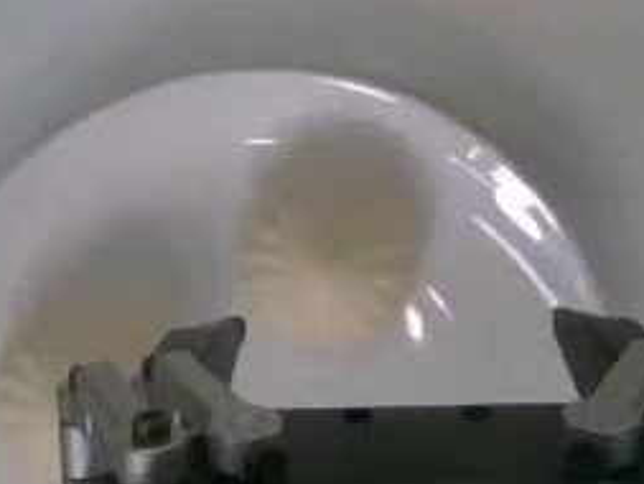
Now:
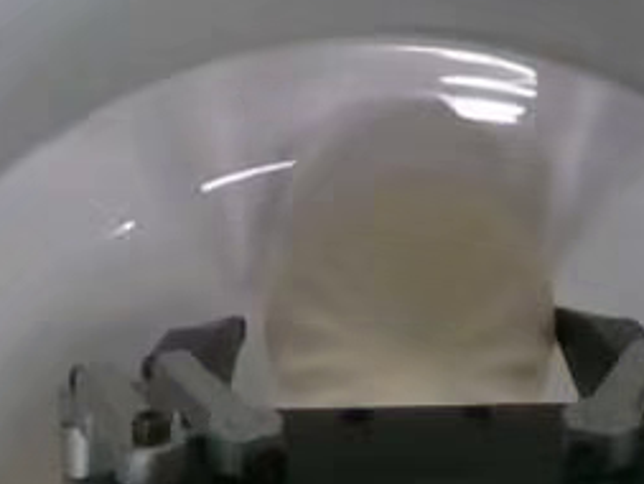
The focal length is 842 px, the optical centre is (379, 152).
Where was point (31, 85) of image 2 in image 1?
[121, 61]
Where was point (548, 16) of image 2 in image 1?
[461, 92]
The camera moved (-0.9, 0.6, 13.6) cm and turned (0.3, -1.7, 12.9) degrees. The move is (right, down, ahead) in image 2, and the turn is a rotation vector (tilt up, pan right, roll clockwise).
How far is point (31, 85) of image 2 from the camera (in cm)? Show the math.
Same point in image 1: (121, 61)
Lens distortion: small
Without the rotation = (121, 61) rotated by (-0.3, 1.7, -12.9) degrees = (135, 123)
Parallax in x = 135 - 31 = 104 px
Pixels from centre = 135 - 379 = -244 px
Depth = (focal length × move right - pixels from centre × move ahead) / parallax = (842 × (-0.9) - (-244) × 13.6) / 104 = (-757.8 - (-3318.4)) / 104 = 2560.6 / 104 = 24.6 cm
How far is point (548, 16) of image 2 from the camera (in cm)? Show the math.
Same point in image 1: (461, 92)
Lens distortion: small
Without the rotation = (461, 92) rotated by (-0.3, 1.7, -12.9) degrees = (471, 77)
Parallax in x = 471 - 548 = -77 px
Pixels from centre = 471 - 379 = 92 px
Depth = (focal length × move right - pixels from centre × move ahead) / parallax = (842 × (-0.9) - 92 × 13.6) / (-77) = (-757.8 - 1251.2) / (-77) = -2009 / (-77) = 26.1 cm
